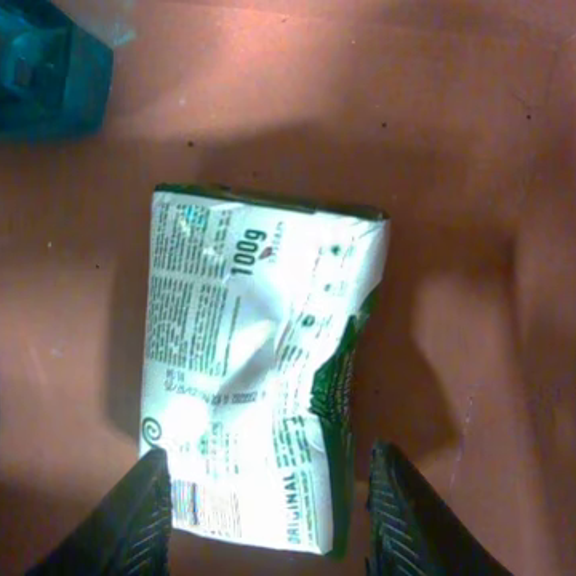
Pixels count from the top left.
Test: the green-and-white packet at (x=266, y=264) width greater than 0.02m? yes
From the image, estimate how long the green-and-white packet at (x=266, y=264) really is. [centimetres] roughly 8.2cm
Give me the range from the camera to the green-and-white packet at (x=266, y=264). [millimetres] roughly 115mm
